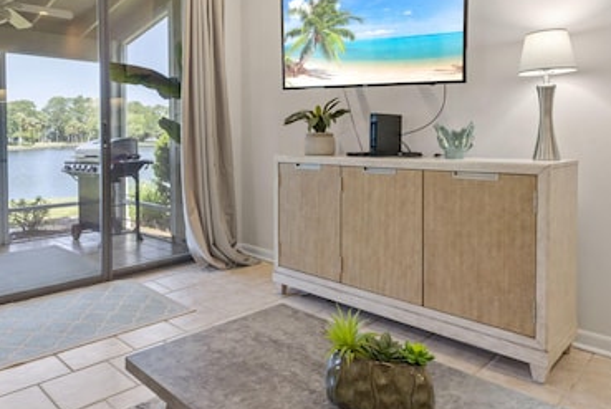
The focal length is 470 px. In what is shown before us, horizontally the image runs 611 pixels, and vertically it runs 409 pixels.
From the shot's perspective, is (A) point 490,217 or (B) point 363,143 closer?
(A) point 490,217

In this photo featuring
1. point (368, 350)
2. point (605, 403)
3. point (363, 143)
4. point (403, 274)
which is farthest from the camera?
point (363, 143)

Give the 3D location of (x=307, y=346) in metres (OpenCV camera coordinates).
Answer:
(0.00, 0.41, 1.46)

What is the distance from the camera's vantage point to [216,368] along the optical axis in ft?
4.26

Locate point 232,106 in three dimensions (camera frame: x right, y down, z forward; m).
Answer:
(-0.62, -0.83, 3.86)

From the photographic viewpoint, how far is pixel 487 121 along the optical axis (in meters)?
2.72

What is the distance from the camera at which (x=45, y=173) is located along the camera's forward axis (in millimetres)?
2921

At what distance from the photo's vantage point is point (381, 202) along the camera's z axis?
8.49 ft

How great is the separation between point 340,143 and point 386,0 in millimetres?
1006

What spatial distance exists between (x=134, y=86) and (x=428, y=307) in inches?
95.5

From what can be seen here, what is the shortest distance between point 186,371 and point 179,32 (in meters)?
2.89

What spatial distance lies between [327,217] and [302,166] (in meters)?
0.36

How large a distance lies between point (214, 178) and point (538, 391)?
2.38 metres

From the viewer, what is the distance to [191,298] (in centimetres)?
299

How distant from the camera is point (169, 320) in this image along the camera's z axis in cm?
266

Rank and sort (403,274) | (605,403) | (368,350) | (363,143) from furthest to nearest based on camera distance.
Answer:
(363,143)
(403,274)
(605,403)
(368,350)

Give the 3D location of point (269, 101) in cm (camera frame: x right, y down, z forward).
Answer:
(-30, -83, 371)

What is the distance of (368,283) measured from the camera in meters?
2.71

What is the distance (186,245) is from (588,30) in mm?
2968

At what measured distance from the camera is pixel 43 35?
9.06 feet

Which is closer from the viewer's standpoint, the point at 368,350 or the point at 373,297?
the point at 368,350

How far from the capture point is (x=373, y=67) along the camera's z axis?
2919 mm

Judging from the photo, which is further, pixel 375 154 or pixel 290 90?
pixel 290 90
